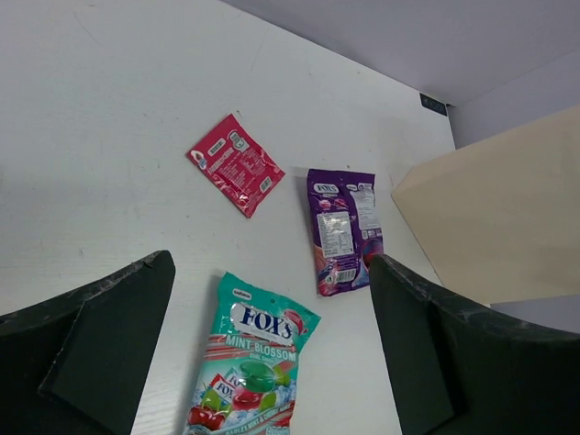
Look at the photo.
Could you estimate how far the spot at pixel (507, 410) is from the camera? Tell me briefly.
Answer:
The spot at pixel (507, 410) sits 2.4 inches from the camera.
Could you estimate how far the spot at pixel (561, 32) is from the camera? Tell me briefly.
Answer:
The spot at pixel (561, 32) sits 26.6 inches from the camera.
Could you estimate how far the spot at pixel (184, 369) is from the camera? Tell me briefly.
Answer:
The spot at pixel (184, 369) sits 14.1 inches from the camera.
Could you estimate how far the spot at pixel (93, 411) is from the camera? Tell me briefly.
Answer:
The spot at pixel (93, 411) sits 3.5 inches from the camera.
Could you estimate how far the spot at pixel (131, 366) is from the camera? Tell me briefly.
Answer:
The spot at pixel (131, 366) sits 4.3 inches from the camera.
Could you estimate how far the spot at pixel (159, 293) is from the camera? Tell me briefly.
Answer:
The spot at pixel (159, 293) sits 5.3 inches from the camera.
